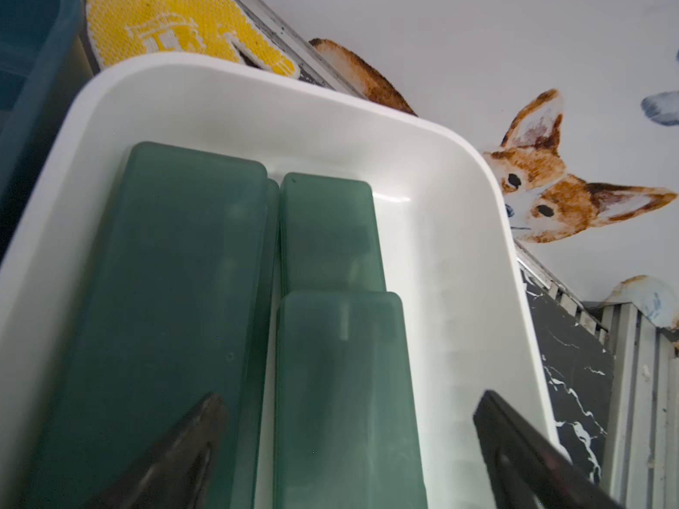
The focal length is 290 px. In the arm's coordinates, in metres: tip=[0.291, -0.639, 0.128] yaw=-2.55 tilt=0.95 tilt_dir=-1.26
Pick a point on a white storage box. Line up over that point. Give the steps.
White storage box: at (199, 102)
Spot straight below the gripper: (319, 400)
Offset right in the picture: about -0.075 m
Offset up in the picture: about 0.137 m
Picture right, in the arm's axes = (cos(yaw), sin(yaw)) = (cos(-2.55), sin(-2.55)) = (-0.830, -0.558)
Picture up, in the arm's axes = (-sin(yaw), cos(yaw)) = (0.558, -0.830)
Move = offset right * picture right + offset up * picture up = -0.075 * (-0.830, -0.558) + 0.137 * (0.558, -0.830) = (0.139, -0.072) m
Goal = tip + move = (0.291, -0.639) + (0.139, -0.072) = (0.430, -0.711) m
Length of the move = sqrt(0.139^2 + (-0.072)^2) = 0.157 m
Lined up already (within 0.02 m)? 0.157 >= 0.02, so no
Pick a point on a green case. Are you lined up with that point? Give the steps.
Green case: at (346, 423)
Spot straight below the gripper: (319, 400)
Offset right in the picture: about 0.013 m
Offset up in the picture: about -0.009 m
Picture right, in the arm's axes = (cos(yaw), sin(yaw)) = (cos(-2.55), sin(-2.55)) = (-0.830, -0.558)
Picture up, in the arm's axes = (-sin(yaw), cos(yaw)) = (0.558, -0.830)
Move = offset right * picture right + offset up * picture up = 0.013 * (-0.830, -0.558) + (-0.009) * (0.558, -0.830) = (-0.016, 0.000) m
Goal = tip + move = (0.291, -0.639) + (-0.016, 0.000) = (0.275, -0.639) m
Length of the move = sqrt((-0.016)^2 + 0.000^2) = 0.016 m
Lined up (within 0.02 m)? 0.016 < 0.02, so yes
